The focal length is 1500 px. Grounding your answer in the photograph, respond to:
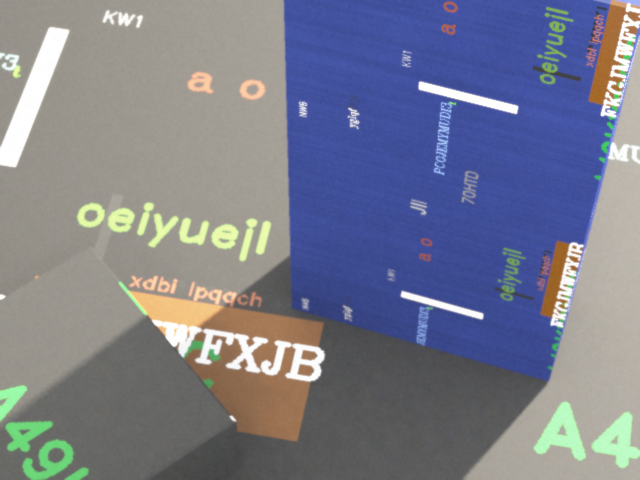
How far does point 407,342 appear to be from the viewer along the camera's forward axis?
0.500 m

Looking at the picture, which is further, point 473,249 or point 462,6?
point 473,249

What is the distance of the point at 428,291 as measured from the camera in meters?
0.472

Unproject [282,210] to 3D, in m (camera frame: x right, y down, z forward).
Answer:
(-0.013, -0.010, 0.532)

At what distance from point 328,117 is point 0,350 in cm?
13.1

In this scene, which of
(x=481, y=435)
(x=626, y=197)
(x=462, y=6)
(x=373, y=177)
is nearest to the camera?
(x=462, y=6)

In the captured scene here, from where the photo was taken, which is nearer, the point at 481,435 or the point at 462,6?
the point at 462,6

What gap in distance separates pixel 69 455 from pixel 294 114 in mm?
122

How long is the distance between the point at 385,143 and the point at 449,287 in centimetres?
6.6

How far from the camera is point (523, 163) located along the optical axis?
408 mm

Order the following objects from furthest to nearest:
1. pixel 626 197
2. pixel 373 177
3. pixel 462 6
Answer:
pixel 626 197 > pixel 373 177 > pixel 462 6

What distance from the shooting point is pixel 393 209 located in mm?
444

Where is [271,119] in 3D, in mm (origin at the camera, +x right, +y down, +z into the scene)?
(-18, -45, 557)

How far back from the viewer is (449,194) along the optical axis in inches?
16.90

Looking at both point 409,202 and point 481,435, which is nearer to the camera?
point 409,202

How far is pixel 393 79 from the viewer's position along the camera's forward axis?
0.398 m

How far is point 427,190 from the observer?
0.431 m

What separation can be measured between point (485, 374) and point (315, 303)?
0.200ft

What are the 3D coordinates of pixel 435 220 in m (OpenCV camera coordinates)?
(0.034, -0.006, 0.441)

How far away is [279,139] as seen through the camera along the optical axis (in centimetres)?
55.1

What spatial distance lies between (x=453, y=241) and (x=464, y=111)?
59 mm

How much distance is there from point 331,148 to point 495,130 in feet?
0.173

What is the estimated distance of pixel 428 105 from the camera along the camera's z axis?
15.81 inches
